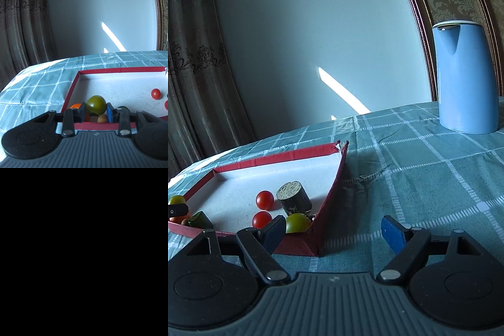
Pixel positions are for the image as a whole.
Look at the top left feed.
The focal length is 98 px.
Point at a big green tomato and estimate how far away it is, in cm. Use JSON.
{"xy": [96, 105], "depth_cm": 13.7}
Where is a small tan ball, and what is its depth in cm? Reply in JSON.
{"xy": [103, 118], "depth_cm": 16.1}
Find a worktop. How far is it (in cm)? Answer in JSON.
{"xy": [38, 89], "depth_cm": 29.2}
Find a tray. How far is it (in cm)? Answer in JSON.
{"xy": [138, 69], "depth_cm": 29.3}
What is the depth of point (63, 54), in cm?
115.9
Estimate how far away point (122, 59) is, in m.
0.449
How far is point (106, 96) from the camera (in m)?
0.239
